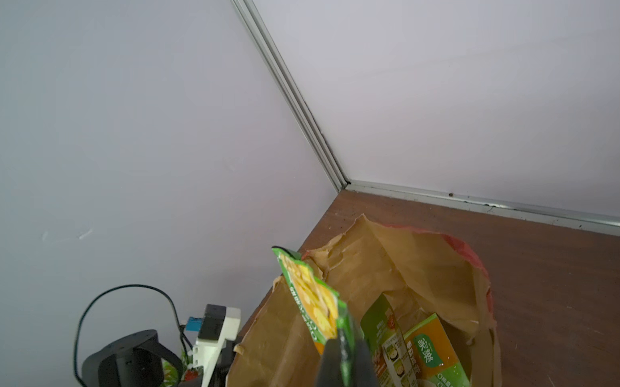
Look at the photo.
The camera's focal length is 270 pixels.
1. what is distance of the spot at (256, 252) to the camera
70.6 centimeters
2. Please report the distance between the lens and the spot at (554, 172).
40.7 centimeters
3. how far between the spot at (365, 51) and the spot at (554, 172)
36.8 centimeters
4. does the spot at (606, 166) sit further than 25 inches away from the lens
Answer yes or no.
no
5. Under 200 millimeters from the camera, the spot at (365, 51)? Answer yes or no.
no
